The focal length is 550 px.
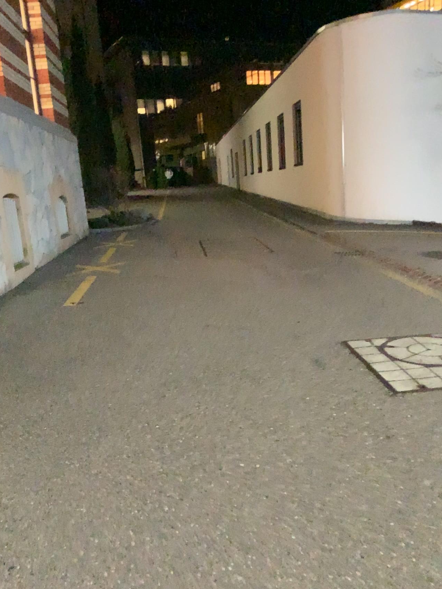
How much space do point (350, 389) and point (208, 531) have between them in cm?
161

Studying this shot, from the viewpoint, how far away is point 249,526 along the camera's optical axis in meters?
2.26

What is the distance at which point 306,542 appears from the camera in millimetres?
2154

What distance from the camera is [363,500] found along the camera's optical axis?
239 cm

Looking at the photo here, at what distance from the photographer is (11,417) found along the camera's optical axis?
338cm

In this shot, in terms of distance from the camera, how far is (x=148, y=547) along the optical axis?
217cm

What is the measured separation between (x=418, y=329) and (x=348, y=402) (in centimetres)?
140

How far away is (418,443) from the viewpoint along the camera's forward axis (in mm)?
2823

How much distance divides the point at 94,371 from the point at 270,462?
179cm

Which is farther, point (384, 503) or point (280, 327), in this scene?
point (280, 327)

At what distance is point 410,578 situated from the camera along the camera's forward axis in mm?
1943

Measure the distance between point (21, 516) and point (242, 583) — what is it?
3.43ft

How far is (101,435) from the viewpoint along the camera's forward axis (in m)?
3.09

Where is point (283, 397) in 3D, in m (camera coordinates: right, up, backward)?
(0.40, -0.65, -3.48)

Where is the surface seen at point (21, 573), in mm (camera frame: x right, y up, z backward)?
(-750, -1050, -2055)

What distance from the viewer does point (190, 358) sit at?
13.8 feet

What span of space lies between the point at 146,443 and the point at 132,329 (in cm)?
203

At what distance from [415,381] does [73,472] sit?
2.20 m

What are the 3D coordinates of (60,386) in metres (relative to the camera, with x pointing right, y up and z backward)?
(-1.12, -0.65, -3.82)
